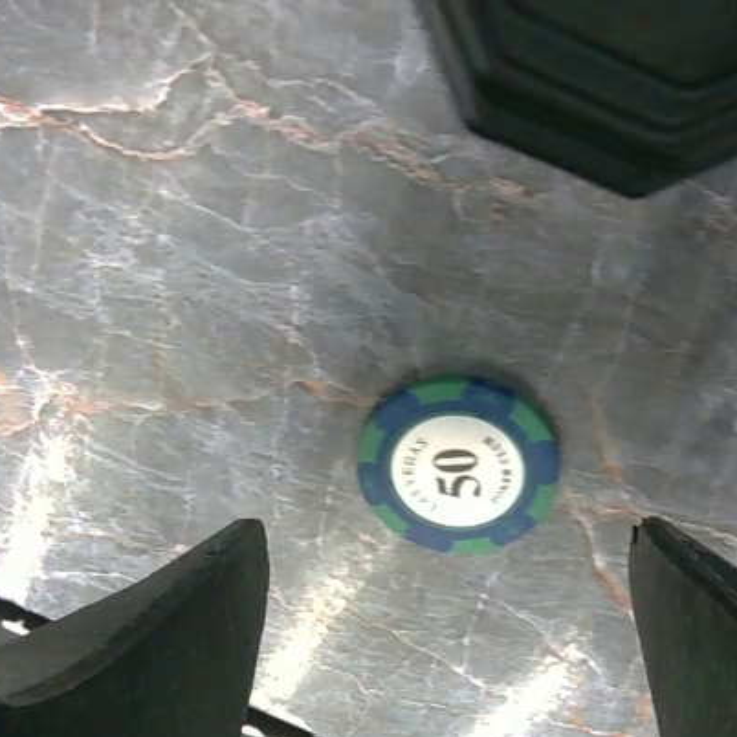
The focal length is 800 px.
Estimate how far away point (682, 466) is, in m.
0.155
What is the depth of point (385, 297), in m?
0.142
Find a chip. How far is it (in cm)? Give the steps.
Location: (457, 450)
Endpoints: (360, 464), (558, 464)
Apparent size = 558 - 360 = 198 px
Physical size ≈ 3.9 cm
Depth = focal length × physical size / apparent size = 800 × 3.9 / 198 = 15.8 cm
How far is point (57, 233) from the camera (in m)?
0.140
